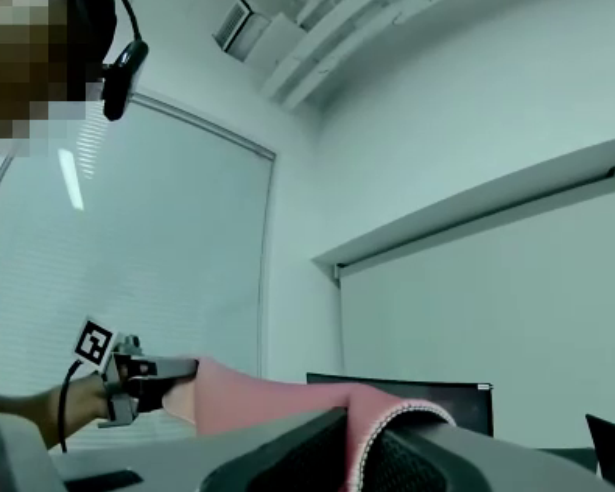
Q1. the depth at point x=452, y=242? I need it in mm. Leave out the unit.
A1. 824

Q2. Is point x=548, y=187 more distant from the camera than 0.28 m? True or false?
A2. true

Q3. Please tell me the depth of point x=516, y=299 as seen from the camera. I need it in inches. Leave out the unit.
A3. 22.4

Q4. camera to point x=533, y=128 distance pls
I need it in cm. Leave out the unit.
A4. 54.3

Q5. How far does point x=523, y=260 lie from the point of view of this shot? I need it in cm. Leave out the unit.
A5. 58.4

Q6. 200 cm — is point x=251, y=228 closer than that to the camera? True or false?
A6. true

